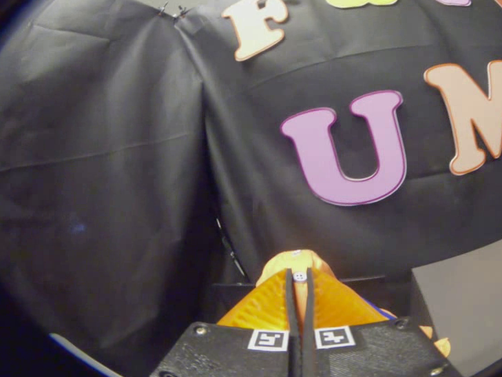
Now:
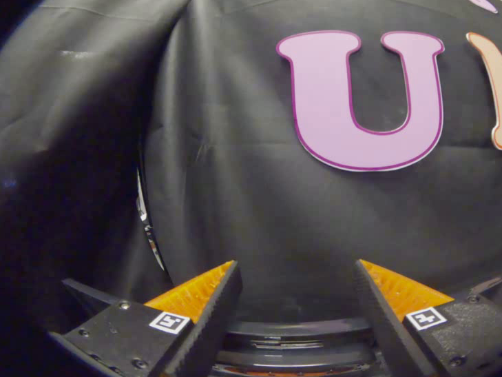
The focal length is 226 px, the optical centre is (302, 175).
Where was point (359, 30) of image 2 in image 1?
[333, 102]
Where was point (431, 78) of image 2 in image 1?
[393, 132]
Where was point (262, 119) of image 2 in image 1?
[286, 181]
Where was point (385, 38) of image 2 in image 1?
[353, 106]
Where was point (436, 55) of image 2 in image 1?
[395, 109]
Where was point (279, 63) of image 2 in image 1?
[285, 140]
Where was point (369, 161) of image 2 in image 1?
[357, 199]
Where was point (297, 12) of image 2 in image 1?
[285, 92]
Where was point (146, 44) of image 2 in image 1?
[196, 149]
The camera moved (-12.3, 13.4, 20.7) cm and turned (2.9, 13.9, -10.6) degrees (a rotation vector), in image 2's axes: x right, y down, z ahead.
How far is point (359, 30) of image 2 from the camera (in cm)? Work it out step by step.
Match in image 1: (333, 102)
Lens distortion: too large to triangulate
Depth by eye ≈ 32.3 cm
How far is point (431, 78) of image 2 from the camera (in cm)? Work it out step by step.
Match in image 1: (393, 132)
Lens distortion: too large to triangulate
Depth by eye ≈ 31.7 cm
